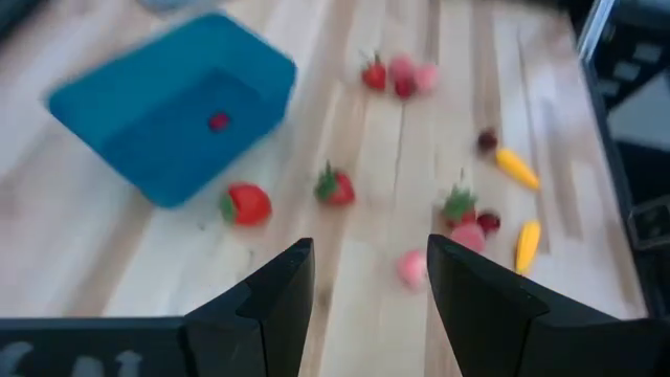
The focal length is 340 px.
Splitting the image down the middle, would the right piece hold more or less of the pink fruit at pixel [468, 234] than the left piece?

More.

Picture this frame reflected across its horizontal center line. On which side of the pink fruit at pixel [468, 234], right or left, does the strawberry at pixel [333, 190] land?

Left.

